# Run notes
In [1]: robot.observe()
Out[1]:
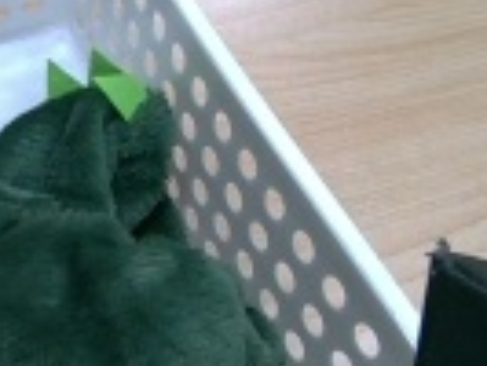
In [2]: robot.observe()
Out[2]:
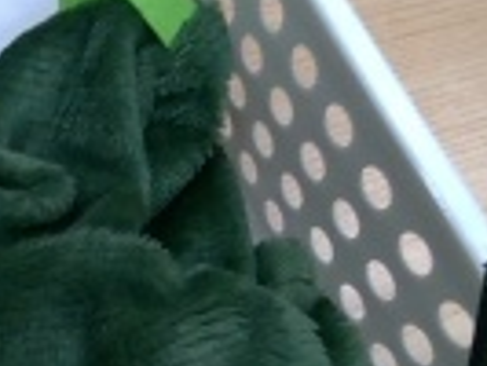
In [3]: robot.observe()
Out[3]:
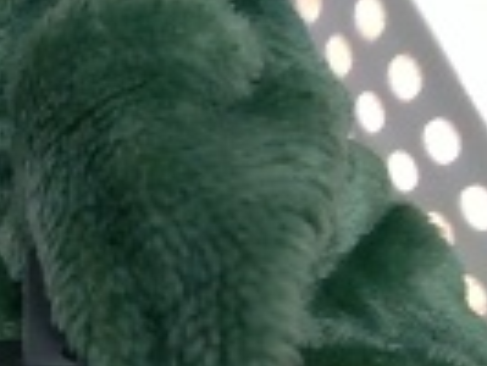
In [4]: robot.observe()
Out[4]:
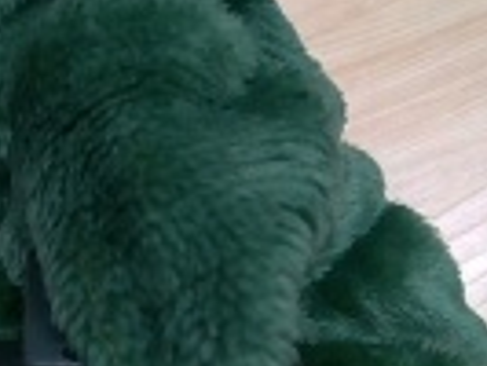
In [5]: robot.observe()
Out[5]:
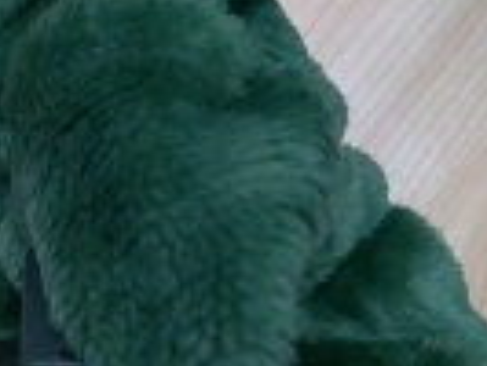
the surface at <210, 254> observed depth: 8.2 cm
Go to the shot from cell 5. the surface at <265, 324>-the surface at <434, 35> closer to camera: the surface at <265, 324>
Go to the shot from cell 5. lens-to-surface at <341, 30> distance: 36.2 cm
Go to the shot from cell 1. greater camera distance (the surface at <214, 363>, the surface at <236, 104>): the surface at <236, 104>
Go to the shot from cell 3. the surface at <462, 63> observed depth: 15.3 cm
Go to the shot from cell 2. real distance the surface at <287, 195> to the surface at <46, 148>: 5.6 cm
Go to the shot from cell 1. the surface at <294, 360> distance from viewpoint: 22.8 cm
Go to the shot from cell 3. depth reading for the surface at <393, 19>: 16.3 cm
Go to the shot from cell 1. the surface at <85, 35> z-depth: 30.1 cm
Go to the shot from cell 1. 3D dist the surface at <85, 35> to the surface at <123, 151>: 7.6 cm
